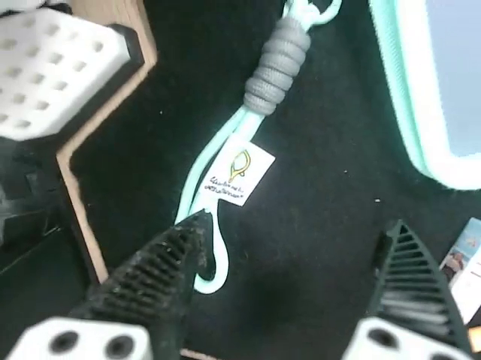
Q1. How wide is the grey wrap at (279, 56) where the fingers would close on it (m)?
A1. About 0.017 m

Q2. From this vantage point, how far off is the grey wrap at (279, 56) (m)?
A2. About 0.140 m

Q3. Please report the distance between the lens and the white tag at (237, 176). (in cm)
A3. About 15.9 cm

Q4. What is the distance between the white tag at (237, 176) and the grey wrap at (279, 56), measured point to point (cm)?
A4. About 5.6 cm

